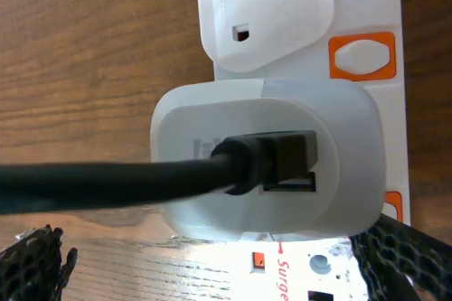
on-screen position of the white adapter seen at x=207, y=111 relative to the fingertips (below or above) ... above
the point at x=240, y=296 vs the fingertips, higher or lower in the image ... lower
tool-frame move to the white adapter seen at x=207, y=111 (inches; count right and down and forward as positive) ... (+0.1, -1.7, +0.3)
